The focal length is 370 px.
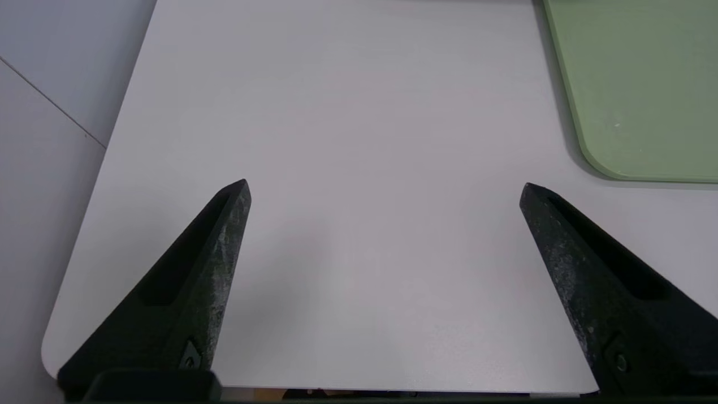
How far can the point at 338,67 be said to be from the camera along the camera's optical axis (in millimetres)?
365

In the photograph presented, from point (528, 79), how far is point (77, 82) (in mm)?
411

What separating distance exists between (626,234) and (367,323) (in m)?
0.23

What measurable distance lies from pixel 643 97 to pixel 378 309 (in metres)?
0.33

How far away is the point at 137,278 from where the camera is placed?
0.28m

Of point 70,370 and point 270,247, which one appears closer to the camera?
point 70,370

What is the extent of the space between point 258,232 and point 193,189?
2.76 inches

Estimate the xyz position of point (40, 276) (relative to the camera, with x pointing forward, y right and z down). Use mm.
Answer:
(271, -240, 57)

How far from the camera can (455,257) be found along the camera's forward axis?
28.9 centimetres

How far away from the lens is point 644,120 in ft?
1.13

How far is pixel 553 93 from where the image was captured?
358 millimetres

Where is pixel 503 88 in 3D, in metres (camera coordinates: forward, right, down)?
(0.359, 0.143, -0.112)

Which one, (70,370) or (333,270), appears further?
(333,270)

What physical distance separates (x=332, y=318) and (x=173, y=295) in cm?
20.4

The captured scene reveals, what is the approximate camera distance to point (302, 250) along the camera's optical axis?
28.8 cm

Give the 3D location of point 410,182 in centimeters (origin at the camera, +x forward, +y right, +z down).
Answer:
(31.5, 4.5, -1.7)

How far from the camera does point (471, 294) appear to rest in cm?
27.8

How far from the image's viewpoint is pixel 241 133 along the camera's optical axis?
331 mm

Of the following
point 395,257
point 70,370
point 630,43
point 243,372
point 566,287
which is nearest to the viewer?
point 70,370

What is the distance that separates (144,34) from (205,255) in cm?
41.6

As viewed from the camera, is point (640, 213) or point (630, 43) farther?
point (630, 43)

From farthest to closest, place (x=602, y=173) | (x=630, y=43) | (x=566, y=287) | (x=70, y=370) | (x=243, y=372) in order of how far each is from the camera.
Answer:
(x=630, y=43) > (x=602, y=173) > (x=243, y=372) > (x=566, y=287) > (x=70, y=370)

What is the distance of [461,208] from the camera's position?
306 mm
